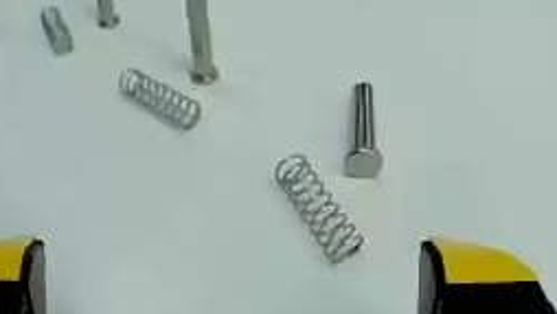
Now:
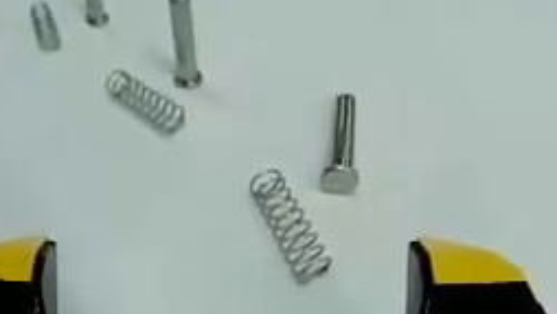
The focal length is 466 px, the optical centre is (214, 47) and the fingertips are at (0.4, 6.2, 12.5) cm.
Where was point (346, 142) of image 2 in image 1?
[367, 127]
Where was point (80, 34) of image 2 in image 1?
[91, 36]
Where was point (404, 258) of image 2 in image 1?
[416, 258]
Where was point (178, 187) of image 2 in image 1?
[199, 178]
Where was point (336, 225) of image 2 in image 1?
[361, 207]
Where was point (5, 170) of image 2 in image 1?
[20, 168]
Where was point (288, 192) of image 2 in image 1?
[314, 175]
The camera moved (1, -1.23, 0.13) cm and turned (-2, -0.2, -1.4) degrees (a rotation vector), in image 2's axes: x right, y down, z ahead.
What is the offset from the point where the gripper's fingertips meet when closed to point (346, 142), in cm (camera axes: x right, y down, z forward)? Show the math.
Same point in image 1: (367, 127)
Lens distortion: small
With the camera's turn undone = (367, 127) rotated by (2, 0.2, 1.4) degrees = (366, 114)
Parallax in y = 114 - 142 = -28 px
Pixels from centre = 114 - 47 = 67 px
Depth = (focal length · move down - pixels from centre · move ahead) / parallax = (466 · (-1.23) - 67 · 0.13) / (-28) = (-573.18 - 8.71) / (-28) = -581.89 / (-28) = 20.8 cm
Right of the camera ≈ 6.1 cm
Down from the camera ≈ 4.4 cm
Offset = (right, down, depth) - fingertips = (6.1, 4.4, 20.8) - (0.4, 6.2, 12.5) = (5.7, -1.8, 8.3) cm
Would the fingertips close on that exact spot? no
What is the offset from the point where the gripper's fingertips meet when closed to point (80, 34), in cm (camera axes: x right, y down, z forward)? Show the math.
Same point in image 1: (91, 36)
Lens distortion: small
With the camera's turn undone = (91, 36) rotated by (2, 0.2, 1.4) degrees = (93, 17)
Parallax in y = 17 - 34 = -17 px
Pixels from centre = 17 - 47 = -30 px
Depth = (focal length · move down - pixels from centre · move ahead) / parallax = (466 · (-1.23) - (-30) · 0.13) / (-17) = (-573.18 - (-3.9)) / (-17) = -569.28 / (-17) = 33.5 cm
Right of the camera ≈ -10.0 cm
Down from the camera ≈ -1.0 cm
Offset = (right, down, depth) - fingertips = (-10.0, -1.0, 33.5) - (0.4, 6.2, 12.5) = (-10.4, -7.2, 21.0) cm
Would the fingertips close on that exact spot? no
